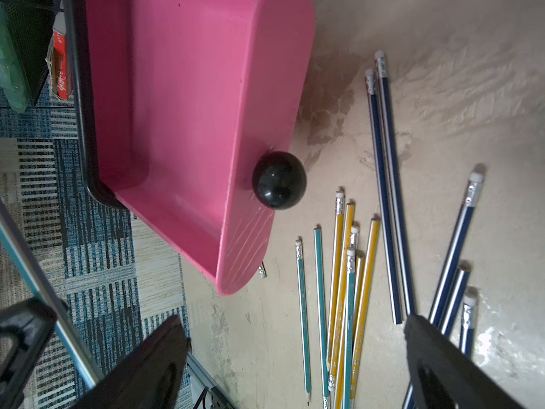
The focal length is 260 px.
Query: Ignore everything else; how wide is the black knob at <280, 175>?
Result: 3.0 centimeters
